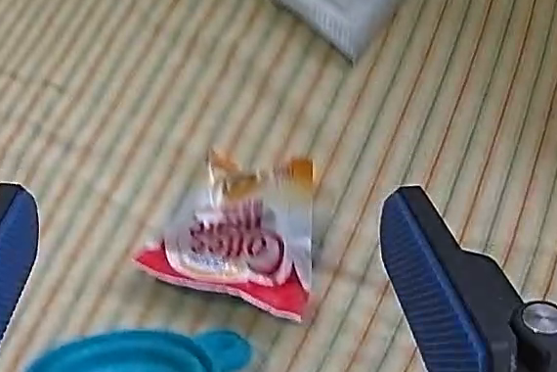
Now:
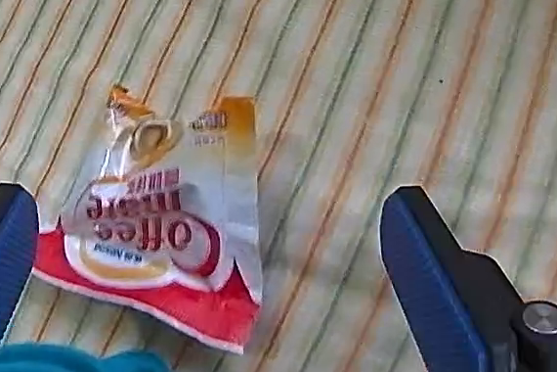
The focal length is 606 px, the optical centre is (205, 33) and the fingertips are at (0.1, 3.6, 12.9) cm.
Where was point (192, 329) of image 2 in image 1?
[266, 305]
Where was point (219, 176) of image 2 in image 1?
[287, 209]
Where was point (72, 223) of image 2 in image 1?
[174, 241]
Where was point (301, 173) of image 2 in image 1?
[334, 211]
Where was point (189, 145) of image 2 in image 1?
[272, 185]
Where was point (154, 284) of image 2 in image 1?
[235, 280]
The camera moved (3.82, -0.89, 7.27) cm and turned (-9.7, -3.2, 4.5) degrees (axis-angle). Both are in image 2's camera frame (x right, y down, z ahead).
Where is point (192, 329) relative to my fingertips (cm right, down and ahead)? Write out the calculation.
In image 1: (266, 305)
Lens distortion: noticeable, but triangulation still works here
Without the rotation = (266, 305) rotated by (9.7, 3.2, -4.5) degrees = (312, 185)
Shift in y = 185 - 329 = -144 px
Pixels from centre = 185 - 33 = 152 px
Depth = (focal length * move down - pixels from centre * move ahead) / shift = (606 * (-0.89) - 152 * 7.27) / (-144) = (-539.34 - 1105.04) / (-144) = -1644.38 / (-144) = 11.4 cm
Right of the camera: about -0.3 cm
Down from the camera: about 6.0 cm
Offset = (right, down, depth) - fingertips = (-0.3, 6.0, 11.4) - (0.1, 3.6, 12.9) = (-0.4, 2.4, -1.5) cm
Would the fingertips close on that exact spot? no
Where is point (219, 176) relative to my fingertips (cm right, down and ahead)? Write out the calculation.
In image 1: (287, 209)
Lens distortion: small
Without the rotation = (287, 209) rotated by (9.7, 3.2, -4.5) degrees = (328, 95)
Shift in x = 328 - 219 = 109 px
Pixels from centre = 328 - 205 = 123 px
Depth = (focal length * move right - pixels from centre * move ahead) / shift = (606 * 3.82 - 123 * 7.27) / 109 = (2314.92 - 894.21) / 109 = 1420.71 / 109 = 13.0 cm
Right of the camera = (x - centre x) * depth / focal length = (219 - 205) * 13.0 / 606 = 0.3 cm
Down from the camera = (y - centre y) * depth / focal length = (176 - 33) * 13.0 / 606 = 3.1 cm
Offset = (right, down, depth) - fingertips = (0.3, 3.1, 13.0) - (0.1, 3.6, 12.9) = (0.2, -0.5, 0.1) cm
Would the fingertips close on that exact spot? yes
